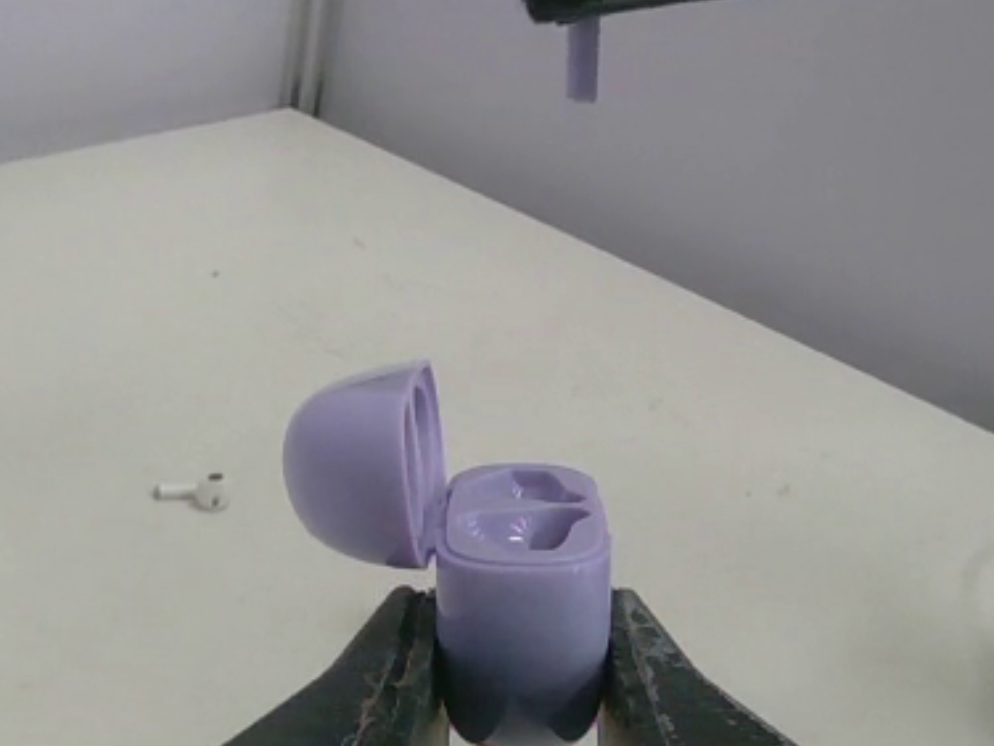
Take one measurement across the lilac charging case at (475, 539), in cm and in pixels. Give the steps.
Physical span ~ 4.7 cm
Edges: (357, 380), (597, 702)
Apparent span = sqrt((597 - 357)**2 + (702 - 380)**2) = 402 px
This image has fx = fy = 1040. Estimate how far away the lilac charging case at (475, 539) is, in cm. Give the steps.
Distance from the camera = focal length * physical span / apparent span = 1040 * 4.7 / 402 = 12.2 cm
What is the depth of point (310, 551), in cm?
44.7
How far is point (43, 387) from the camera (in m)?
0.493
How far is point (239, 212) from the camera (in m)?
0.698
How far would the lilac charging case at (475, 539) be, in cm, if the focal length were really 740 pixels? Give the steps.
Distance from the camera = focal length * physical span / apparent span = 740 * 4.7 / 402 = 8.7 cm
